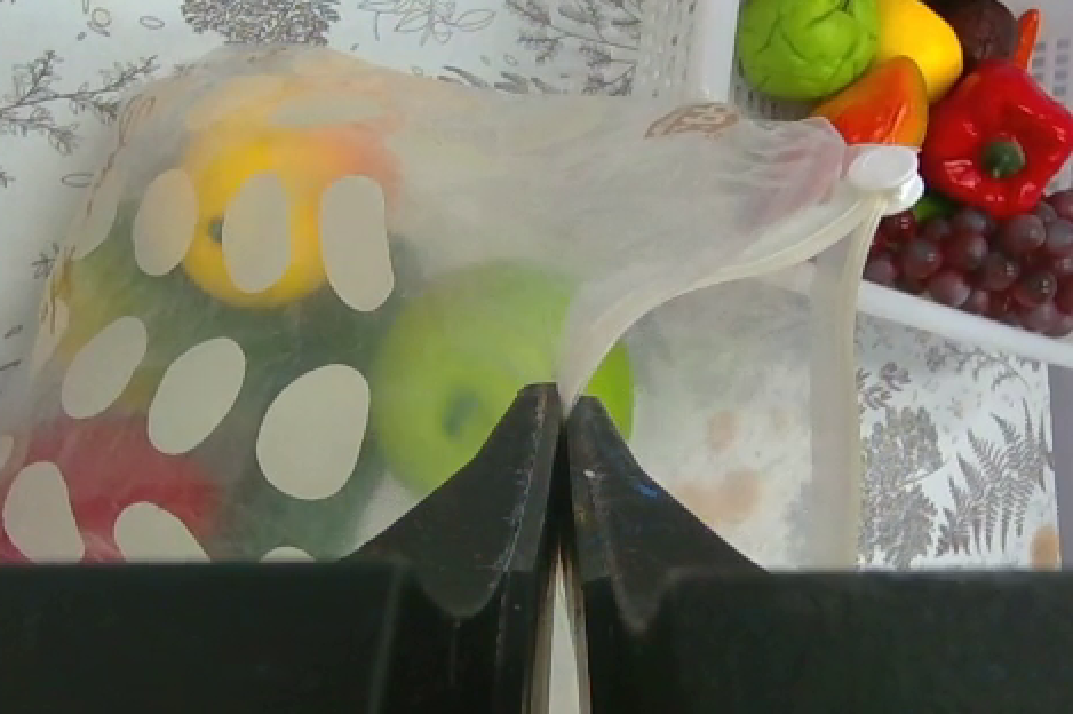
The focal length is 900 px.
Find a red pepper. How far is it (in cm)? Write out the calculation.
Pixel: (1003, 138)
Edge pixels: (957, 197), (1036, 82)
Apparent size = √((1036 − 957)² + (197 − 82)²) = 140 px
True size ≈ 6.9 cm
Distance from the camera = focal length × true size / apparent size = 900 × 6.9 / 140 = 44.4 cm
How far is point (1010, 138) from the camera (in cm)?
45.2
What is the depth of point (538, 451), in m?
0.112
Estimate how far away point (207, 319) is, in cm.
23.0
